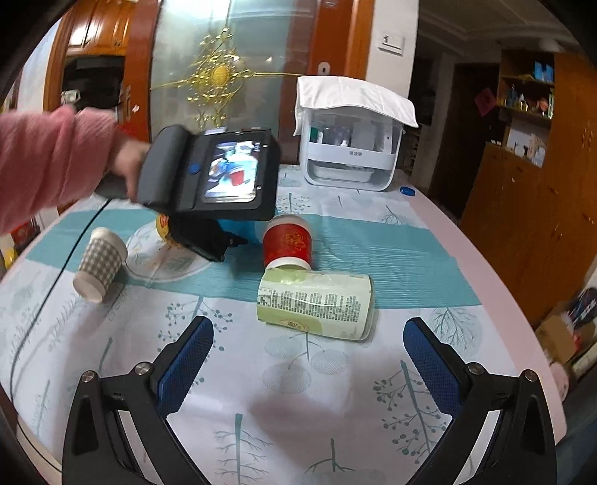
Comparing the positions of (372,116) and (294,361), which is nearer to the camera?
(294,361)

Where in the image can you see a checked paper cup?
(100,264)

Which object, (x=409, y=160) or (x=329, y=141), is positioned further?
(x=409, y=160)

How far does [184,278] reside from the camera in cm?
28.6

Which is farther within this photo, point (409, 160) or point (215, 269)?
point (409, 160)

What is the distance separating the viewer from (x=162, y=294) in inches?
10.06

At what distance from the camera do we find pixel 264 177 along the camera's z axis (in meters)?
0.188

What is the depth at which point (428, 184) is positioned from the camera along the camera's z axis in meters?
3.097

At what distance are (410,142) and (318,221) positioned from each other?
3110mm

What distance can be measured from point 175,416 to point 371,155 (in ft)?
2.133

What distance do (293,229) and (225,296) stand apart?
121 mm

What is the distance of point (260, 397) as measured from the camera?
7.03 inches

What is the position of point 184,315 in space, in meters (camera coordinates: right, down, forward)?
(-0.149, 0.070, 0.239)

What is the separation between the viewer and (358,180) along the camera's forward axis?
62.2cm

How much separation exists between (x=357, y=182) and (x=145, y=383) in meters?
0.657

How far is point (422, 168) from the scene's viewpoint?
2948 millimetres

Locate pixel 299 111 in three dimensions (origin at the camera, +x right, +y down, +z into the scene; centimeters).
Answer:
(-2.8, -44.0, 59.4)

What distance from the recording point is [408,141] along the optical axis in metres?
2.736
